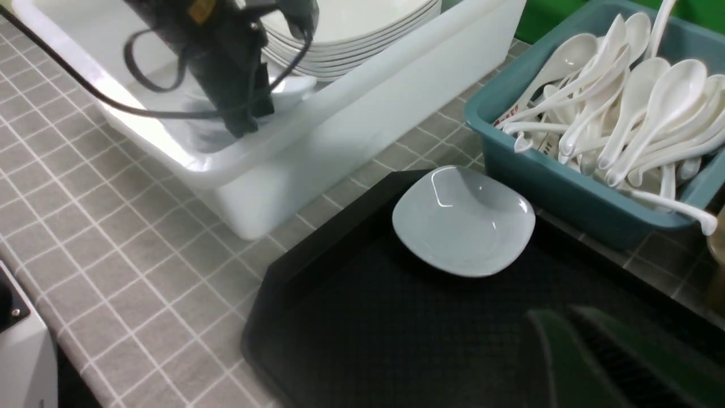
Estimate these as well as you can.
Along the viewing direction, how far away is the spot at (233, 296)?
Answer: 48.3 cm.
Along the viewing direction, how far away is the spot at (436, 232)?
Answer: 51.8 cm.
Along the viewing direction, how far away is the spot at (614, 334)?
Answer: 9.4 cm.
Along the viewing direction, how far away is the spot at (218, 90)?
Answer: 42.2 cm.
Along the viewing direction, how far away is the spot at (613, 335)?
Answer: 9.4 cm.
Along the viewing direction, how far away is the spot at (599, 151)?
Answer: 47.4 cm.
